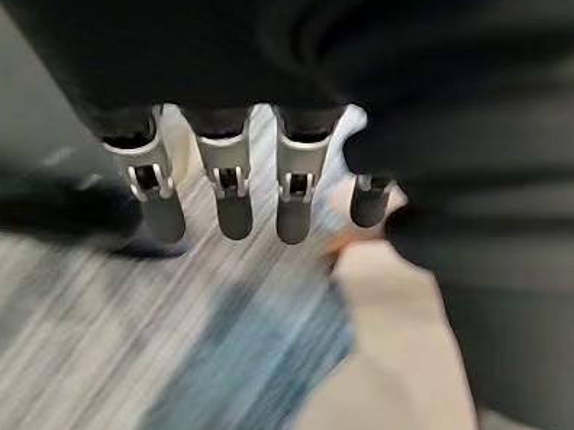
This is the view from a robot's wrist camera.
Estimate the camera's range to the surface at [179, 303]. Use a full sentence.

The estimated depth of the surface at [179, 303] from the camera is 55.8 centimetres.

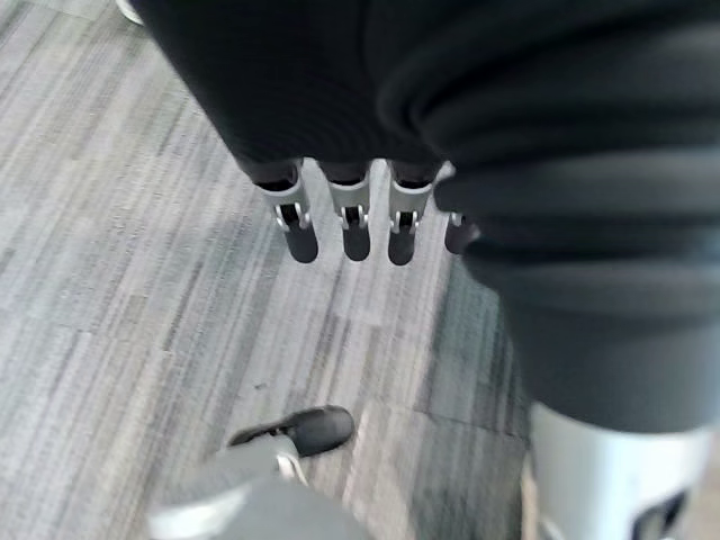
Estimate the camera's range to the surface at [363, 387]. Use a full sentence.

The estimated depth of the surface at [363, 387] from the camera is 55.4 centimetres.

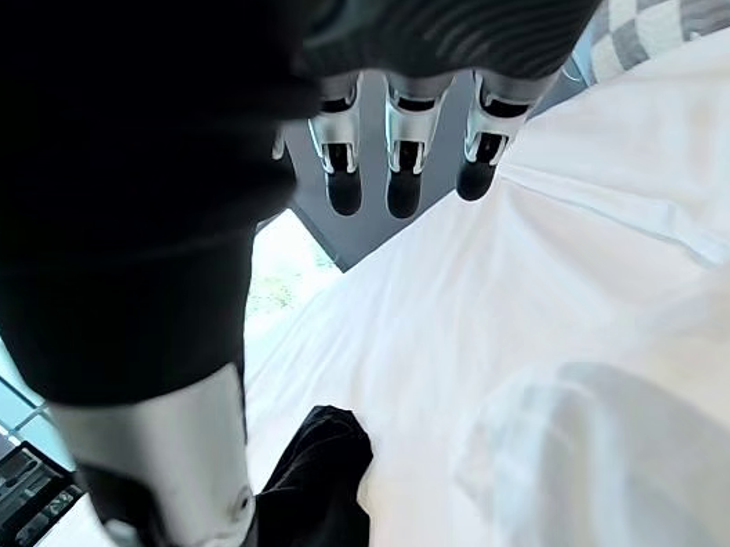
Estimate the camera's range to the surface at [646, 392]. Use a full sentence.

The estimated depth of the surface at [646, 392] from the camera is 20.5 centimetres.

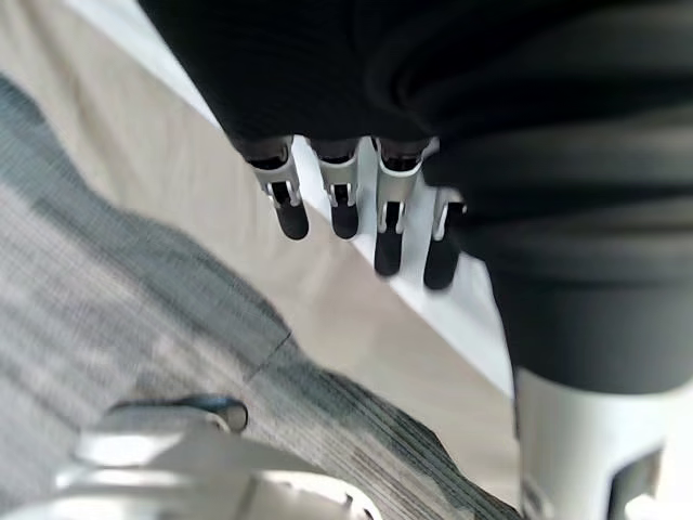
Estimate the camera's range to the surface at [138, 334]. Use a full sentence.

The estimated depth of the surface at [138, 334] from the camera is 49.3 centimetres.

